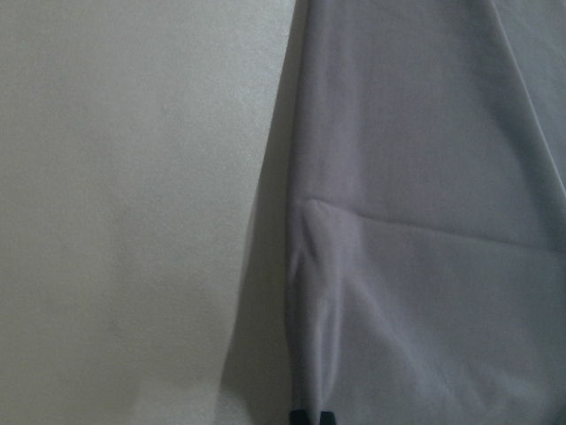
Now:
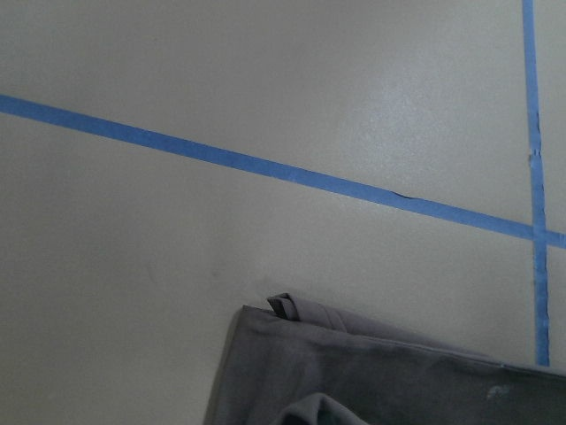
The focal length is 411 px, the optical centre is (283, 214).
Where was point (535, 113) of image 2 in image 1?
out of view
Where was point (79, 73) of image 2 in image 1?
out of view
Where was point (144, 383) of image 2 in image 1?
out of view
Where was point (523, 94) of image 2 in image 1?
out of view
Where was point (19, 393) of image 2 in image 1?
out of view
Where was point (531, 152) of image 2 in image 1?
out of view
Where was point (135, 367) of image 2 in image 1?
out of view
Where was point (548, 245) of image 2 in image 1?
out of view
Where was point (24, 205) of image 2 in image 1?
out of view
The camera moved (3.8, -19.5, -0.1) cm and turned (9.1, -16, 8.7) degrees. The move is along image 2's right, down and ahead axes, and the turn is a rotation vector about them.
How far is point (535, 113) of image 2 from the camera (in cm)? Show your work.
In image 1: out of view, so can't triangulate
Estimated depth ≈ 29.7 cm
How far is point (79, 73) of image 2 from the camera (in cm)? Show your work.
In image 1: out of view, so can't triangulate
Estimated depth ≈ 23.9 cm
